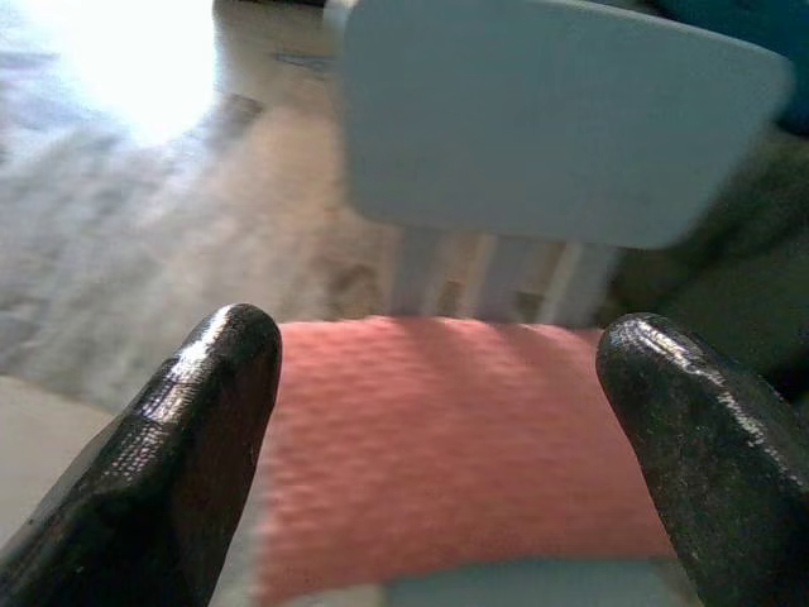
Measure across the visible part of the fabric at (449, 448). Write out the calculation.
Physical span ≈ 22.1 cm
Opposite edges: (434, 319), (464, 562)
Apparent span = √((464 − 434)² + (562 − 319)²) = 245 px
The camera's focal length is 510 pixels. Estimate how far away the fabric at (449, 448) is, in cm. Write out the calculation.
Depth = focal length × physical span ÷ apparent span = 510 × 22.1 ÷ 245 = 46.0 cm
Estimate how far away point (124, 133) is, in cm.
116.3
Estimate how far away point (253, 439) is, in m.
0.09
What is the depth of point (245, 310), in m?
0.10
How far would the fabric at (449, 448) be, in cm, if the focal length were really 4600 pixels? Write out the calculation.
Depth = focal length × physical span ÷ apparent span = 4600 × 22.1 ÷ 245 = 414.9 cm
